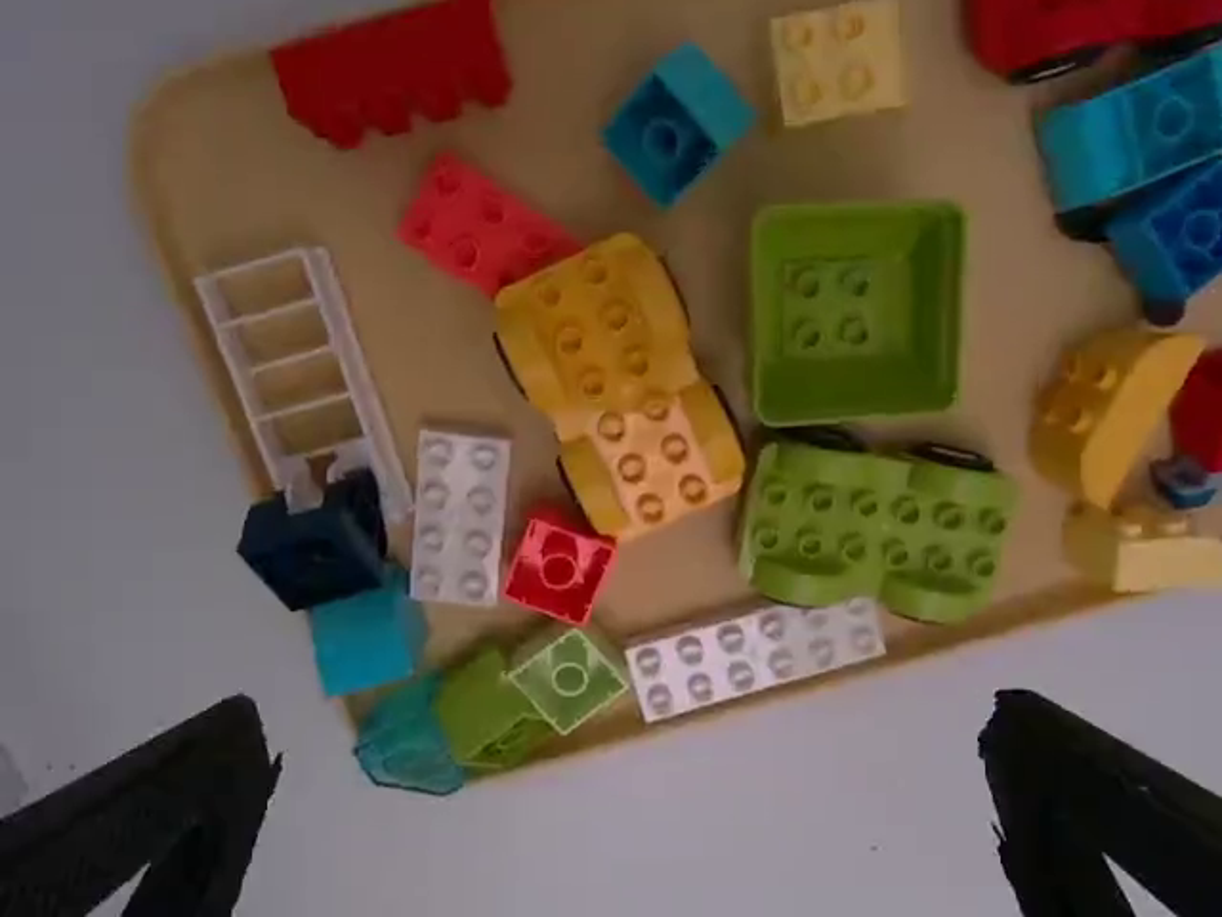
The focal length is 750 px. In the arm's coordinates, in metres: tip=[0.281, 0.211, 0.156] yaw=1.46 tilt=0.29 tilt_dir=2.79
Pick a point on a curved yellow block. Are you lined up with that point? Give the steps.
Curved yellow block: at (1110, 396)
Where the gripper would land: (597, 489)
Error right in the picture ≈ 0.173 m
Error up in the picture ≈ 0.028 m
Picture right, in the arm's axes = (cos(yaw), sin(yaw)) = (cos(1.46), sin(1.46)) = (0.111, 0.994)
Picture up, in the arm's axes = (-sin(yaw), cos(yaw)) = (-0.994, 0.111)
Move = error right × picture right + error up × picture up = 0.173 × (0.111, 0.994) + 0.028 × (-0.994, 0.111) = (-0.009, 0.175) m
Target = tip + move = (0.281, 0.211) + (-0.009, 0.175) = (0.272, 0.386) m
Length of the move = √((-0.009)² + 0.175²) = 0.175 m
Lined up (within 0.02 m)? 0.175 ≥ 0.02, so no
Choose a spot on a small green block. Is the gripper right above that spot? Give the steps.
Small green block: at (569, 673)
Where the gripper would land: (597, 489)
Error right in the picture ≈ -0.011 m
Error up in the picture ≈ -0.070 m
Picture right, in the arm's axes = (cos(yaw), sin(yaw)) = (cos(1.46), sin(1.46)) = (0.111, 0.994)
Picture up, in the arm's axes = (-sin(yaw), cos(yaw)) = (-0.994, 0.111)
Move = error right × picture right + error up × picture up = -0.011 × (0.111, 0.994) + (-0.070) × (-0.994, 0.111) = (0.068, -0.019) m
Target = tip + move = (0.281, 0.211) + (0.068, -0.019) = (0.349, 0.192) m
Length of the move = √(0.068² + (-0.019)²) = 0.071 m
Lined up (within 0.02 m)? 0.071 ≥ 0.02, so no
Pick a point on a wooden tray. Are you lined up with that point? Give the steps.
Wooden tray: at (235, 186)
Where the gripper would land: (597, 489)
Error right in the picture ≈ -0.118 m
Error up in the picture ≈ 0.101 m
Picture right, in the arm's axes = (cos(yaw), sin(yaw)) = (cos(1.46), sin(1.46)) = (0.111, 0.994)
Picture up, in the arm's axes = (-sin(yaw), cos(yaw)) = (-0.994, 0.111)
Move = error right × picture right + error up × picture up = -0.118 × (0.111, 0.994) + 0.101 × (-0.994, 0.111) = (-0.113, -0.106) m
Target = tip + move = (0.281, 0.211) + (-0.113, -0.106) = (0.168, 0.105) m
Length of the move = √((-0.113)² + (-0.106)²) = 0.155 m
Lined up (within 0.02 m)? 0.155 ≥ 0.02, so no
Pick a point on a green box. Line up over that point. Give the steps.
Green box: at (854, 281)
Where the gripper would land: (597, 489)
Error right in the picture ≈ 0.085 m
Error up in the picture ≈ 0.067 m
Picture right, in the arm's axes = (cos(yaw), sin(yaw)) = (cos(1.46), sin(1.46)) = (0.111, 0.994)
Picture up, in the arm's axes = (-sin(yaw), cos(yaw)) = (-0.994, 0.111)
Move = error right × picture right + error up × picture up = 0.085 × (0.111, 0.994) + 0.067 × (-0.994, 0.111) = (-0.057, 0.092) m
Target = tip + move = (0.281, 0.211) + (-0.057, 0.092) = (0.224, 0.303) m
Length of the move = √((-0.057)² + 0.092²) = 0.108 m
Lined up before the move (within 0.02 m)? 0.108 ≥ 0.02, so no
